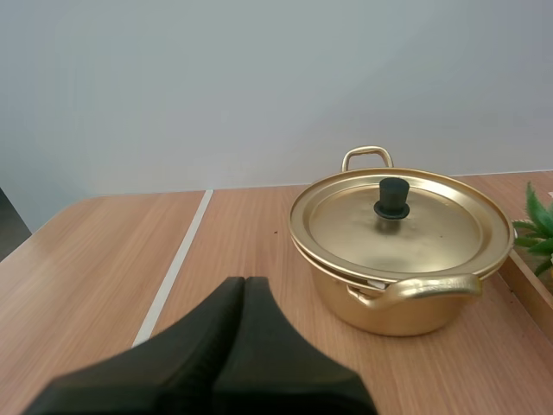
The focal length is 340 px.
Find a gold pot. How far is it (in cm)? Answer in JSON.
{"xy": [398, 265], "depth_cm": 22.5}
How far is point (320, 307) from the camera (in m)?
0.292
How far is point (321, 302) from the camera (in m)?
0.298
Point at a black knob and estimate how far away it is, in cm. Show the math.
Position in the image: (392, 207)
Edges: (391, 177), (391, 219)
Size in the image = 219 - 177 = 42 px
Real size ≈ 3.3 cm
Distance = focal length * real size / size in the image = 340 * 3.3 / 42 = 26.7 cm
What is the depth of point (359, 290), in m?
0.223
